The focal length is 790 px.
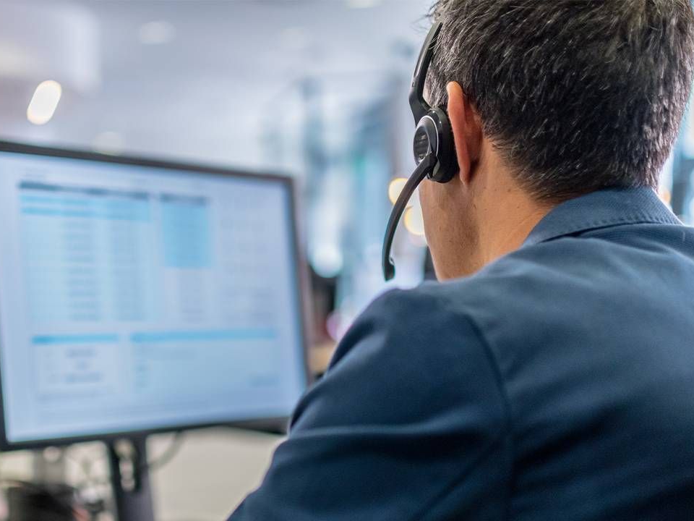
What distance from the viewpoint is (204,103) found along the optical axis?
9.07 meters

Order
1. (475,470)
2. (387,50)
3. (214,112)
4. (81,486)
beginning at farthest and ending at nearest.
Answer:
(214,112) → (387,50) → (81,486) → (475,470)

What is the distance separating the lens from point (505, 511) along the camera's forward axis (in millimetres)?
446

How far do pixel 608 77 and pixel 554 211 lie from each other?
0.10m

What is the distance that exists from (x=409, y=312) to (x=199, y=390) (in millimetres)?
620

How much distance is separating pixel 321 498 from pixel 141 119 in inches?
377

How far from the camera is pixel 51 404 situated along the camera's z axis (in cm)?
88

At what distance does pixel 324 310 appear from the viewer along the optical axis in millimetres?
3024

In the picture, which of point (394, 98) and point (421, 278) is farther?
point (394, 98)

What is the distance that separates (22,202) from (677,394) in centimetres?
73

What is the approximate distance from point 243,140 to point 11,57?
4.65 meters

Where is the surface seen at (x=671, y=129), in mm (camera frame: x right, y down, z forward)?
(252, -101, 605)

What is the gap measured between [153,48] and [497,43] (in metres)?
7.09

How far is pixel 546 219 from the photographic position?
567 mm

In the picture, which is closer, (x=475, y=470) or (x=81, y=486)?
(x=475, y=470)

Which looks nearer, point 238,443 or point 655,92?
point 655,92

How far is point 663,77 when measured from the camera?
1.87ft

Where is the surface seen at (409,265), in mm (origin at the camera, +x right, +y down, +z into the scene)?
(543, 41, 6800)

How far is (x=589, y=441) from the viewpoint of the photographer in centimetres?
45

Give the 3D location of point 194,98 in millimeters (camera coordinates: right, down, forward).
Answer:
(-1711, -1827, 8869)

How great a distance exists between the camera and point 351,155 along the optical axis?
9.81m

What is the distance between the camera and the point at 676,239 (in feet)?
1.83

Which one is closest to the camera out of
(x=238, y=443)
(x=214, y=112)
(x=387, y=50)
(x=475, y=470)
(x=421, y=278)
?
(x=475, y=470)
